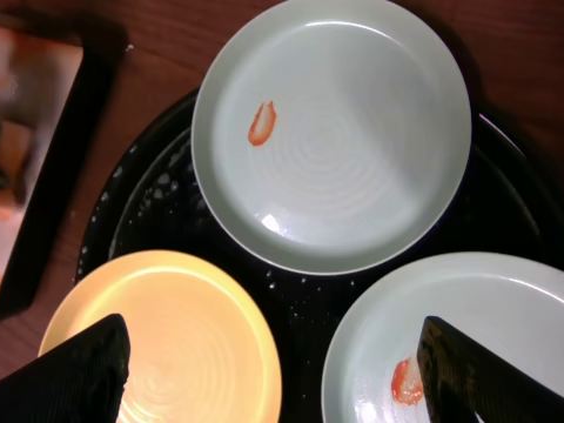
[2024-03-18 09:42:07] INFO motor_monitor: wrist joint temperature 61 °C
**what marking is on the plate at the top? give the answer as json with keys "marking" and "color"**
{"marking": "smear", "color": "orange-red"}

**The point at 134,53 is less than 50 centimeters from camera, true?**
yes

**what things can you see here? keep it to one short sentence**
three plates, a round black tray, two dark gripper fingers, and part of a dark-edged container on a wooden surface.

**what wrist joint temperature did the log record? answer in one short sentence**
the log recorded a wrist joint temperature of 61 °C.

**What's the distance from my viewpoint to the point at 170,174? Answer in a sentence.**
Along the camera's viewing axis, the point at 170,174 is 31.2 centimeters out.

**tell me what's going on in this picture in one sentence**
a gripper's dark fingers reach in over some plates, two pale and one yellowish, sitting on a black tray on a reddish-brown wooden surface.

